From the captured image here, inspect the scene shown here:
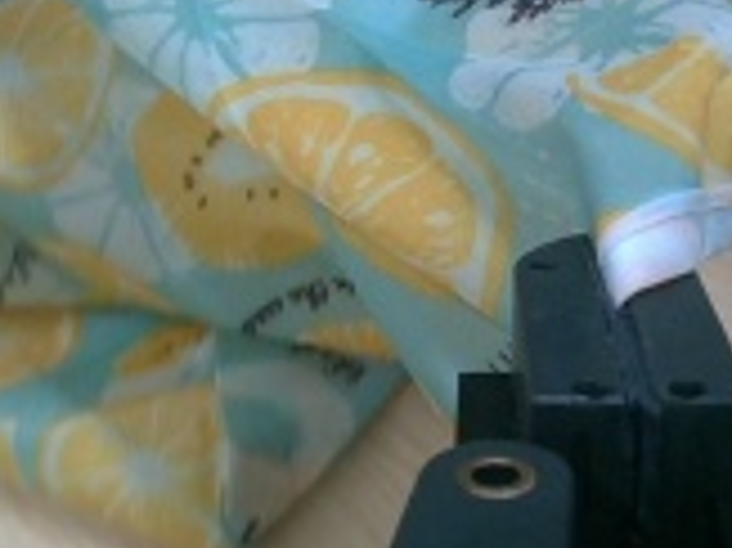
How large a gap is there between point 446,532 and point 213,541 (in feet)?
0.48

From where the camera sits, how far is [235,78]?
6.40 inches

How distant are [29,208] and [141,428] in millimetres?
52

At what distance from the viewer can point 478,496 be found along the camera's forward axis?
0.07 m

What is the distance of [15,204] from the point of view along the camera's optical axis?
0.718 feet

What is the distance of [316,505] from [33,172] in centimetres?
9.4

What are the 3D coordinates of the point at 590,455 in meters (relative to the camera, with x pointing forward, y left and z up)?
(0.078, -0.018, -0.015)

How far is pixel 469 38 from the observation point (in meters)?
0.14

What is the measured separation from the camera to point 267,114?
0.523ft

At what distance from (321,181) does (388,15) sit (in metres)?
0.03

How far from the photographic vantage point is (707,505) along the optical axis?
7.7 centimetres

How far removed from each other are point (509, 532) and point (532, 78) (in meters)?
0.08

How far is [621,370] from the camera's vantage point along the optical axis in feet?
0.27

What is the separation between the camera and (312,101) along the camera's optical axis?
0.16 metres

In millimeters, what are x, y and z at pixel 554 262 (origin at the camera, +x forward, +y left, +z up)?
(107, -21, 1)

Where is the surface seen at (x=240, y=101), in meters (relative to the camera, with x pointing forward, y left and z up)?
(0.161, 0.020, 0.028)

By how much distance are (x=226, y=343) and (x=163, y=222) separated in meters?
0.03

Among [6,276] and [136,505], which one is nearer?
[136,505]

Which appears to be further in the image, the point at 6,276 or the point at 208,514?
the point at 6,276

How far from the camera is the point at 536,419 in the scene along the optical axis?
7.9 cm
